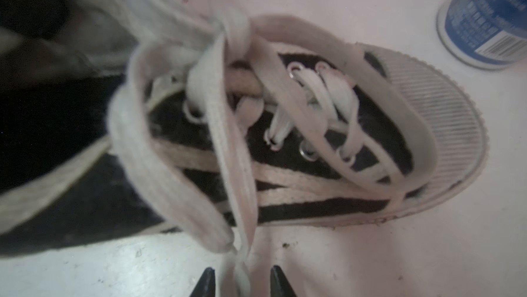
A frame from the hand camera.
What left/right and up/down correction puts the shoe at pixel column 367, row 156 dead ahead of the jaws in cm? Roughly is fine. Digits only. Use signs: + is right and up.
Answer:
(5, 5)
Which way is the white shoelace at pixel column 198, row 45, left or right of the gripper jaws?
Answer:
left
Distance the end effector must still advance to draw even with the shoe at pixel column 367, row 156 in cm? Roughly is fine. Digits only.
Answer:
2
